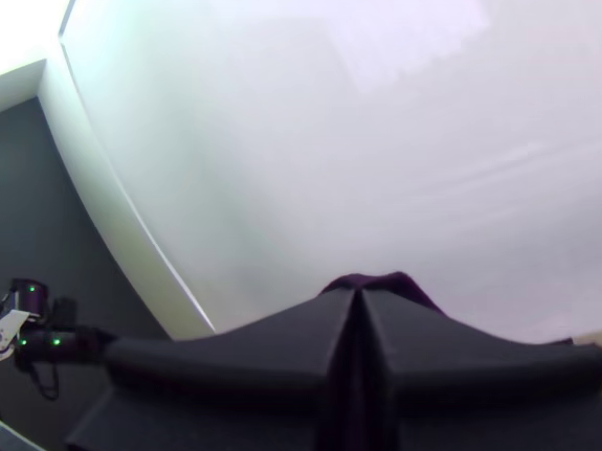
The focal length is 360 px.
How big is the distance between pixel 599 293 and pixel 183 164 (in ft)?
3.022

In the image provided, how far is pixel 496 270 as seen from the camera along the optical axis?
1.741 ft

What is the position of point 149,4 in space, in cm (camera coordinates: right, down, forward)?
(-37.9, -49.5, 67.0)

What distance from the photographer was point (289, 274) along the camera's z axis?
0.832m

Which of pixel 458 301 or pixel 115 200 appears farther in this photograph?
pixel 115 200

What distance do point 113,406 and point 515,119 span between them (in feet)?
1.662

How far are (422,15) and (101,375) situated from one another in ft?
5.686

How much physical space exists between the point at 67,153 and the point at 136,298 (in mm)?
751

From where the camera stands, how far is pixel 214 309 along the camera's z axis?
116.0 cm

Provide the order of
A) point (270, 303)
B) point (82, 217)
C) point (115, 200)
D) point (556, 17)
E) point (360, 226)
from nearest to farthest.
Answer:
point (556, 17) → point (360, 226) → point (270, 303) → point (115, 200) → point (82, 217)

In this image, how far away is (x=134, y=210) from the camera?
45.12 inches

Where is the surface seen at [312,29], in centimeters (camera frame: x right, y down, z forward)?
(0.9, -30.4, 50.3)

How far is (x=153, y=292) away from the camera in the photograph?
145.0 centimetres

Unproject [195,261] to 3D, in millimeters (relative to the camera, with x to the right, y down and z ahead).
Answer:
(-323, 110, 1061)

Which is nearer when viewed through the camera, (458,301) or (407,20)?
(407,20)

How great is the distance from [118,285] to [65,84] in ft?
3.045

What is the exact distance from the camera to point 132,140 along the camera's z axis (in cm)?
95.1

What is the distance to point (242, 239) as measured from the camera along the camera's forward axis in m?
0.862

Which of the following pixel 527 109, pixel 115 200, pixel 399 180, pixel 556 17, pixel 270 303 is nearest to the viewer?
pixel 556 17

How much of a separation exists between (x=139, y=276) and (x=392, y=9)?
1419 mm

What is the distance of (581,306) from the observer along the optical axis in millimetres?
462

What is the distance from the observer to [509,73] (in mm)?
379

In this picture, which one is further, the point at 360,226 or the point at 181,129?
the point at 181,129
